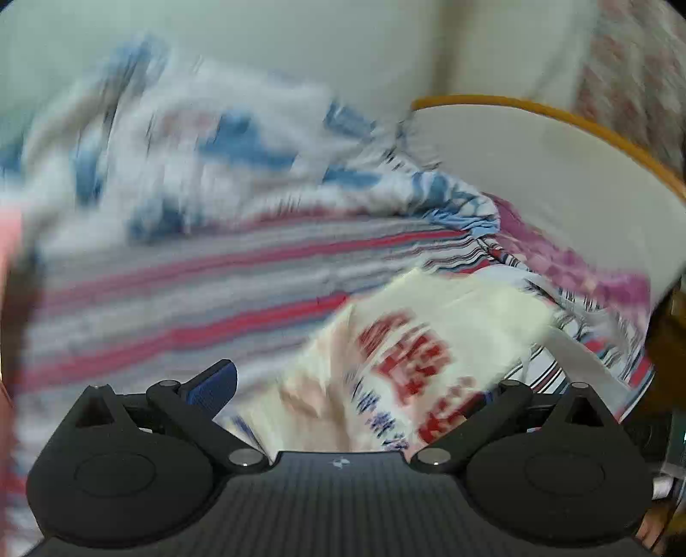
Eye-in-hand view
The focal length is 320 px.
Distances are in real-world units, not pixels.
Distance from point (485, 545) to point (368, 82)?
Around 1546 mm

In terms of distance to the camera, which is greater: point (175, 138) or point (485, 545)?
Point (175, 138)

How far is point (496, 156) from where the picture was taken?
Around 1013 mm

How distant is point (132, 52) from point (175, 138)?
Around 268 mm

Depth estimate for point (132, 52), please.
Around 457 mm

